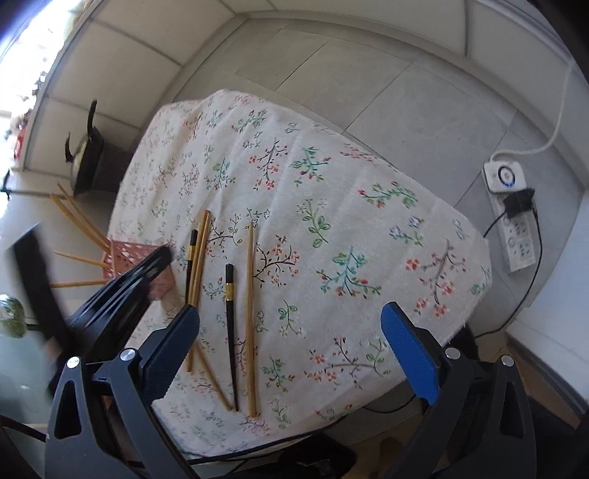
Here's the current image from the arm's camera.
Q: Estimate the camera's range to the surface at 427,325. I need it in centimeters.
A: 15.0 centimeters or so.
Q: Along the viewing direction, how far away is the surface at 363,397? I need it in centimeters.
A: Estimated at 16.8 centimeters.
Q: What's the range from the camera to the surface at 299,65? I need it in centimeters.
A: Its depth is about 56.2 centimeters.
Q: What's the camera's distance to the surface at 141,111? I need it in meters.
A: The camera is 0.843 meters from the surface at 141,111.
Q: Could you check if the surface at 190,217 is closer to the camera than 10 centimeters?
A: no
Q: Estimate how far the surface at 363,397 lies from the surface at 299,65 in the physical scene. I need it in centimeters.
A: My estimate is 81.8 centimeters.
